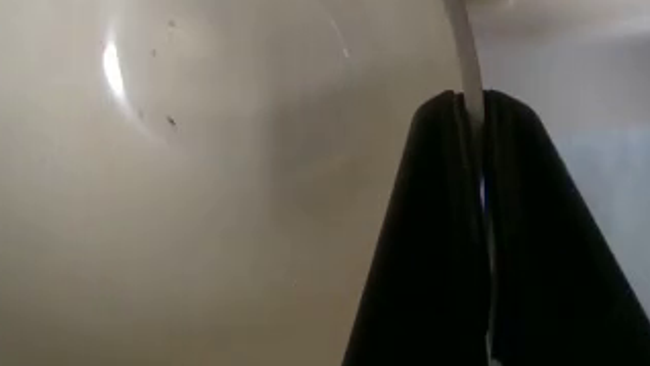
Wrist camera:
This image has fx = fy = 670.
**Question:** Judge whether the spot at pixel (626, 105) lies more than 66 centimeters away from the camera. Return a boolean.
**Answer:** False

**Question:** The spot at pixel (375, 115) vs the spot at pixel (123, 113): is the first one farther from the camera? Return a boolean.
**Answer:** False

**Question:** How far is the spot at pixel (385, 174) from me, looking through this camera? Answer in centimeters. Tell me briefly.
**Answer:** Estimated at 15.9 centimeters.

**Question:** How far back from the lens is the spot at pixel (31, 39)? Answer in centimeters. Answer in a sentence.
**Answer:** It's roughly 17.8 centimeters from the lens.

